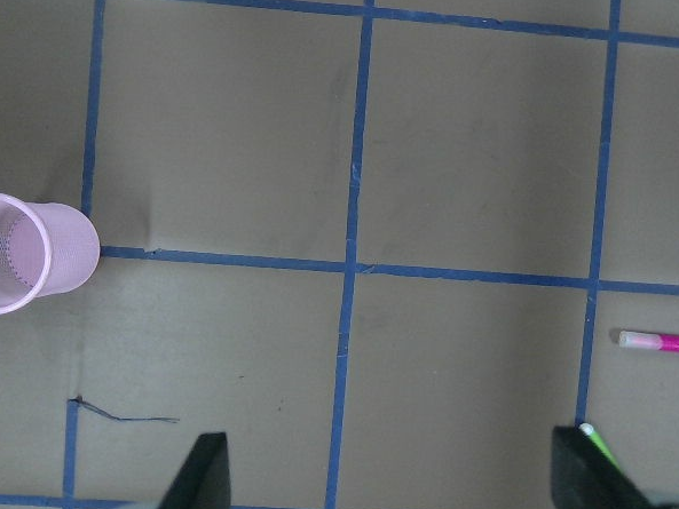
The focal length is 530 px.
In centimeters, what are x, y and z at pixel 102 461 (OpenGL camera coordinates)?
(-22.2, -19.4, -50.3)

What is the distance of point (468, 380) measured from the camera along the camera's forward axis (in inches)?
20.33

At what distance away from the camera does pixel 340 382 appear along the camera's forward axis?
1.674ft

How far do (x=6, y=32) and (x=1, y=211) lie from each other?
0.170 m

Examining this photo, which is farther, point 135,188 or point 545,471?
point 545,471

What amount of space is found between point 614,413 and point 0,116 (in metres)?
0.647

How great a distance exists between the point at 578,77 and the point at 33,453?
0.626m

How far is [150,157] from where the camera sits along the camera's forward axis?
491 mm

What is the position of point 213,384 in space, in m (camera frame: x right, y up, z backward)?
(-0.118, -0.123, -0.504)

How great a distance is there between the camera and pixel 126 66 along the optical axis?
48.6 centimetres

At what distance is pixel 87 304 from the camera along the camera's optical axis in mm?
495

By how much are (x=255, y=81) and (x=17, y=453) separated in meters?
0.411

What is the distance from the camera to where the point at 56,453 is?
19.69 inches

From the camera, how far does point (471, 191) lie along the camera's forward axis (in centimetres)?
50.8

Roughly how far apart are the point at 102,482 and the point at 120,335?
0.140 m

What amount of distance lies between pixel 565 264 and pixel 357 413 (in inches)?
9.73

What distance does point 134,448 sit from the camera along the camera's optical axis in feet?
1.652

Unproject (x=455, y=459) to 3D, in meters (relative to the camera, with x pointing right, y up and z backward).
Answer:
(0.113, -0.200, -0.519)

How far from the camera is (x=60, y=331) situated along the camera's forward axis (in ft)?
1.623
